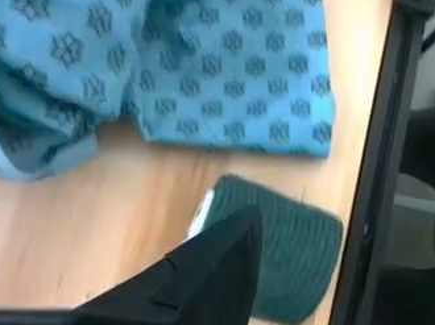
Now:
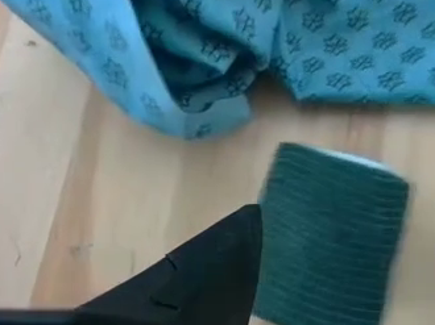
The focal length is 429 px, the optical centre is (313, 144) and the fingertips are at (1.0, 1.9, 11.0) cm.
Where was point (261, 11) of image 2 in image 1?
[113, 72]
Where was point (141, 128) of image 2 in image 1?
out of view
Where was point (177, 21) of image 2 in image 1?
[20, 85]
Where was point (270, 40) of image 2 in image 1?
[122, 94]
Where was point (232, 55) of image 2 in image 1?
[79, 118]
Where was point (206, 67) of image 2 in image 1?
[49, 130]
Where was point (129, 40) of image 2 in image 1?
out of view
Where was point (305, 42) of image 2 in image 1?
[160, 82]
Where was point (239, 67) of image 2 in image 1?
[86, 124]
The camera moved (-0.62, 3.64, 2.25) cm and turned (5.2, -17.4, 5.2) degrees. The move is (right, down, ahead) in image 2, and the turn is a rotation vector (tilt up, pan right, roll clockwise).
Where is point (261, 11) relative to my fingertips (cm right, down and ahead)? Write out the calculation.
Match in image 1: (113, 72)
Lens distortion: small
With the camera's turn undone = (113, 72) rotated by (-5.2, 17.4, -5.2) degrees = (253, 127)
Parallax in y = 127 - 11 = 116 px
Pixels from centre = 127 - 144 = -17 px
Depth = (focal length * move down - pixels from centre * move ahead) / parallax = (429 * 3.64 - (-17) * 2.25) / 116 = (1561.56 - (-38.25)) / 116 = 1599.81 / 116 = 13.8 cm
Right of the camera = (x - centre x) * depth / focal length = (261 - 313) * 13.8 / 429 = -1.7 cm
Down from the camera = (y - centre y) * depth / focal length = (11 - 144) * 13.8 / 429 = -4.3 cm
From the fingertips = (right, down, depth) - fingertips = (-1.7, -4.3, 13.8) - (1.0, 1.9, 11.0) = (-2.7, -6.2, 2.8) cm
Between the fingers? no
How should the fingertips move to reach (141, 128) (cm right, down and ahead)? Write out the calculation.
Match in image 1: out of view, so can't triangulate
Depth: about 17.3 cm
Right of the camera = (x - centre x) * depth / focal length = (141 - 313) * 17.3 / 429 = -6.9 cm
Down from the camera = (y - centre y) * depth / focal length = (128 - 144) * 17.3 / 429 = -0.6 cm
From the fingertips = (right, down, depth) - fingertips = (-6.9, -0.6, 17.3) - (1.0, 1.9, 11.0) = (-7.9, -2.5, 6.3) cm
Between the fingers? no
